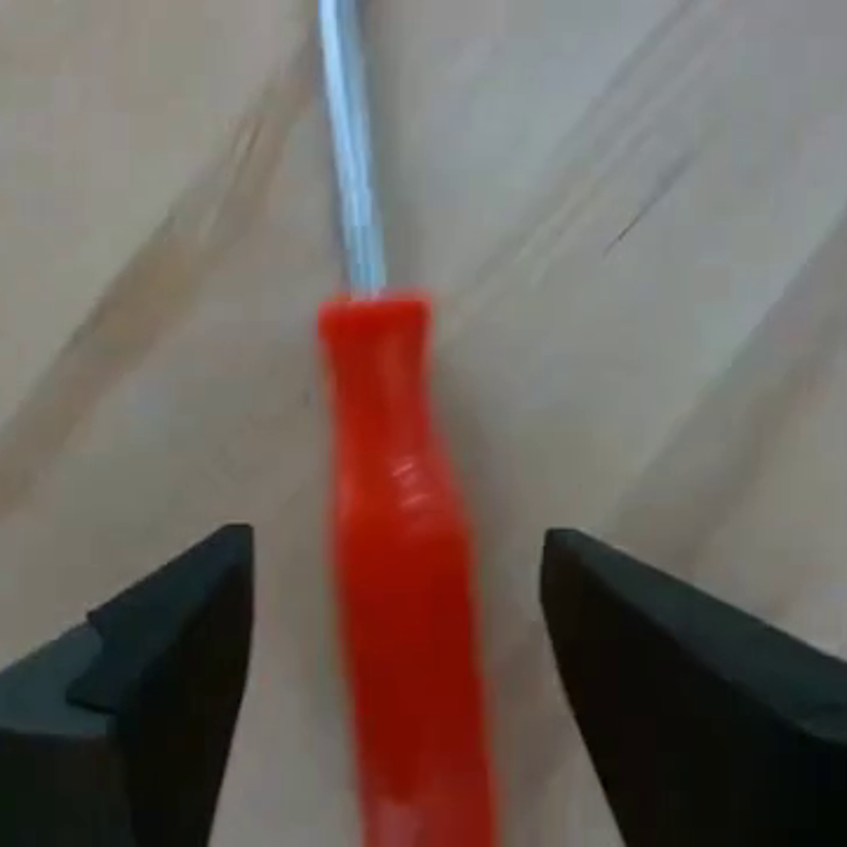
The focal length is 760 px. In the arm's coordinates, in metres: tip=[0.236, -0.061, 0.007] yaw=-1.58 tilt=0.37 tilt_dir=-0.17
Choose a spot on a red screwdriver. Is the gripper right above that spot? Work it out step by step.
Red screwdriver: pixel (394, 565)
Spot straight below the gripper: (393, 562)
Offset right in the image ≈ 0.001 m
Offset up in the image ≈ 0.000 m
Image right, in the arm's axes = (cos(yaw), sin(yaw)) = (cos(-1.58), sin(-1.58)) = (-0.009, -1.000)
Image up, in the arm's axes = (-sin(yaw), cos(yaw)) = (1.000, -0.009)
Move = offset right · image right + offset up · image up = 0.001 · (-0.009, -1.000) + 0.000 · (1.000, -0.009) = (0.000, -0.001) m
Goal = tip + move = (0.236, -0.061) + (0.000, -0.001) = (0.236, -0.062) m
Distance to move = √(0.000² + (-0.001)²) = 0.001 m
Lined up (within 0.02 m)? 0.001 < 0.02, so yes
